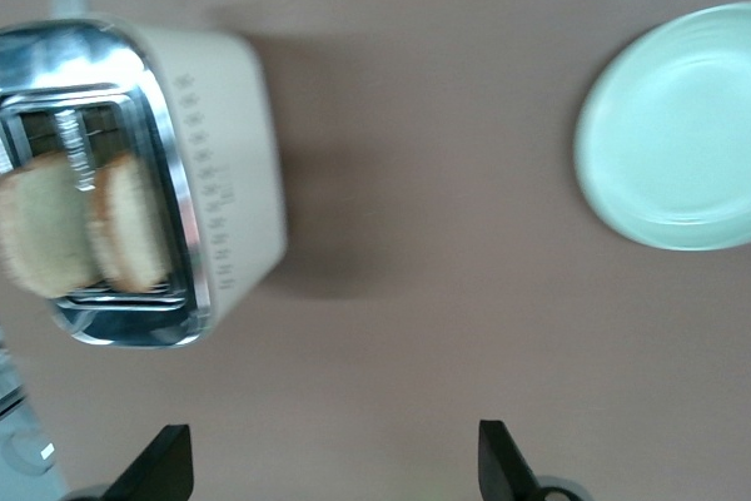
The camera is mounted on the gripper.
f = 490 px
(1) If a spotlight crossed the photo starting at the left edge, would it light the slice at (38,209) before or after lighting the centre?
Solution: before
(2) To get the toaster at (91,87) farther from the gripper, should someone slide it right or left in the camera image?
Solution: left
